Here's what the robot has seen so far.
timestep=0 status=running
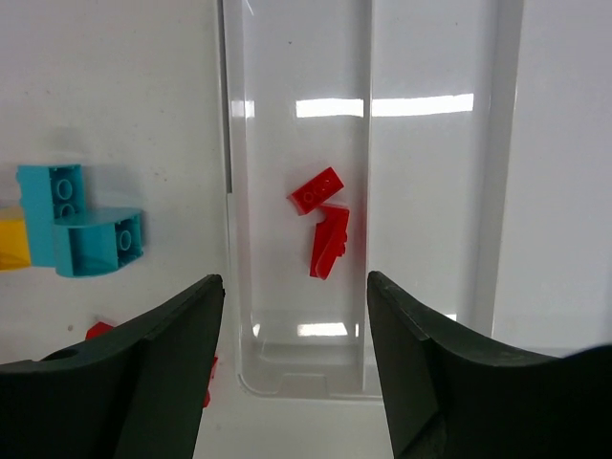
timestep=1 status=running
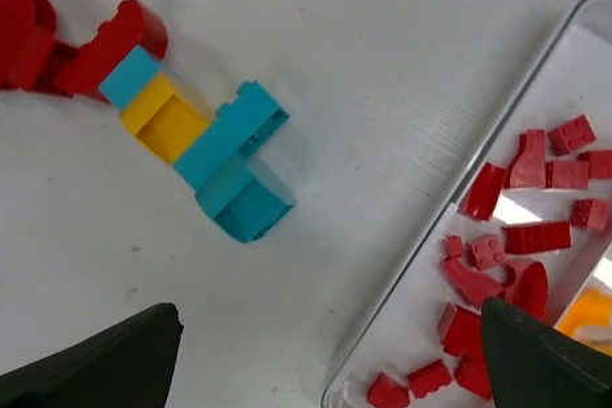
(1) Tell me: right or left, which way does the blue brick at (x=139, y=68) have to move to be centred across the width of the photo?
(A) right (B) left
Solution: A
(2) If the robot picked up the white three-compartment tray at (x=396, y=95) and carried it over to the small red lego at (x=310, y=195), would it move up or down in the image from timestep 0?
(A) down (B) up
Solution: A
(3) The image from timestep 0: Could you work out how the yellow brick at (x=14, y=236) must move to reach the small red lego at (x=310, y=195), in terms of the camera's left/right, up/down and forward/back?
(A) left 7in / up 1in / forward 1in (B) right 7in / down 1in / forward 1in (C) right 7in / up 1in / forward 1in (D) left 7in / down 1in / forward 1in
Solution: C
